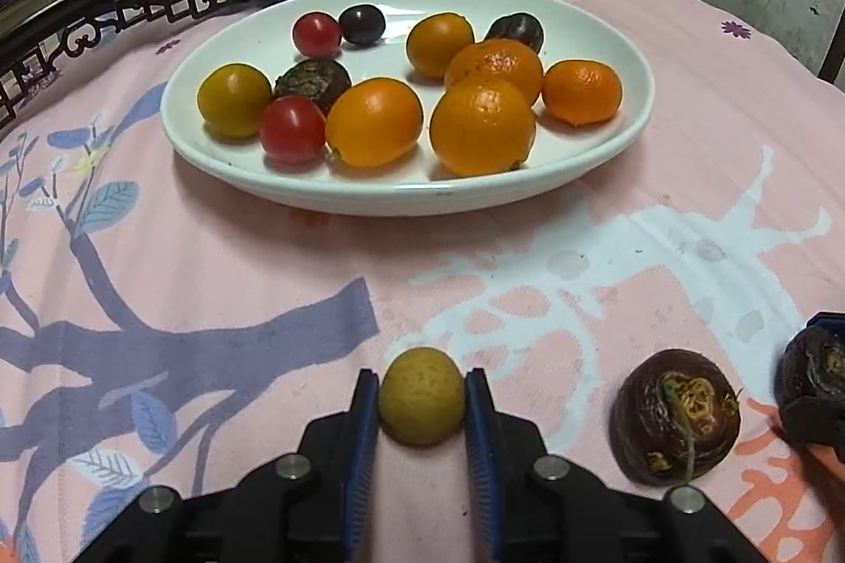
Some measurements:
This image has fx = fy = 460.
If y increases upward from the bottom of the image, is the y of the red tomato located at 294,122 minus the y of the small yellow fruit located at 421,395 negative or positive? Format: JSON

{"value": "positive"}

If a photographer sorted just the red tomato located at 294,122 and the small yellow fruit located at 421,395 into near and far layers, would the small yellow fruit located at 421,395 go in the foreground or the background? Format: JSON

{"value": "the foreground"}

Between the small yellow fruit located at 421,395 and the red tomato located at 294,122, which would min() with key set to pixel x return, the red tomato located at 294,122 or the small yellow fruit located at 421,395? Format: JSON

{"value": "the red tomato"}

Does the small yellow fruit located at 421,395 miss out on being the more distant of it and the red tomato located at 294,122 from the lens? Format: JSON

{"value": "yes"}

